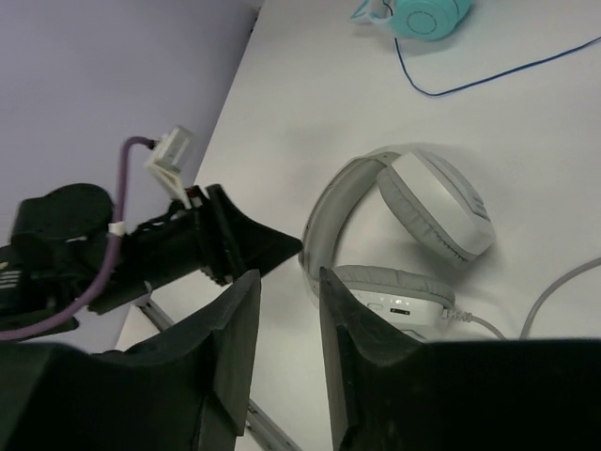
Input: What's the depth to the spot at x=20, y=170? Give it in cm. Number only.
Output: 66.0
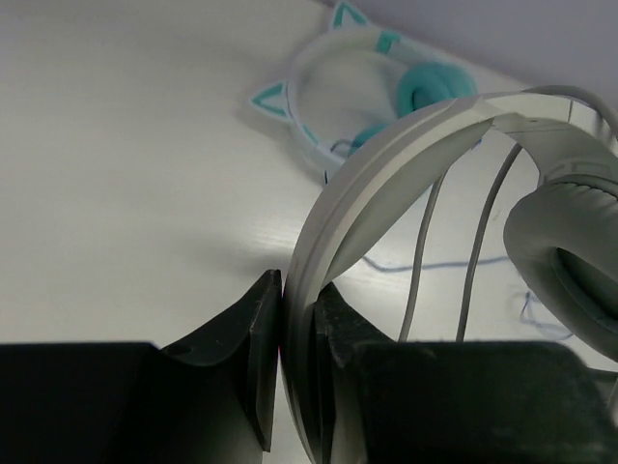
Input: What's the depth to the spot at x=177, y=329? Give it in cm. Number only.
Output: 32.5
